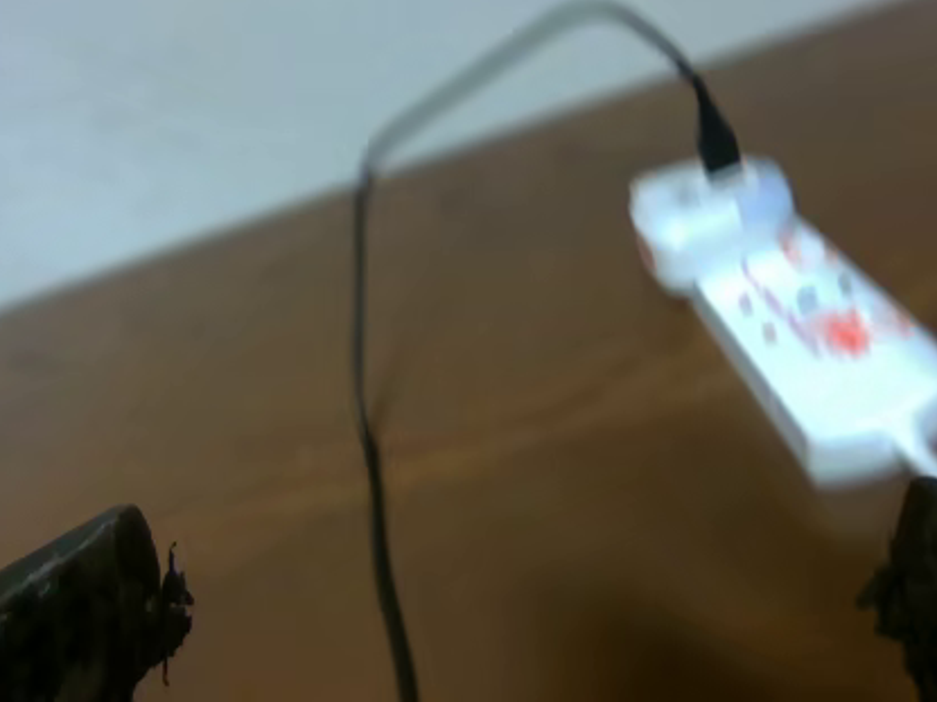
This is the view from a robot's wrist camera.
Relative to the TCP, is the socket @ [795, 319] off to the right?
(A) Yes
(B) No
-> (A)
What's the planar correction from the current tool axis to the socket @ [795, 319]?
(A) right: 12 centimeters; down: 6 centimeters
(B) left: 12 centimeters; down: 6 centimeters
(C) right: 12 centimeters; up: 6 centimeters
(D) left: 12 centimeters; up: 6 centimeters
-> (A)
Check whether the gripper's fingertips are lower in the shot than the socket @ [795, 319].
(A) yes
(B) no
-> (A)
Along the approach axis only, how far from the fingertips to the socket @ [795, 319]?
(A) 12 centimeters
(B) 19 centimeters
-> (B)
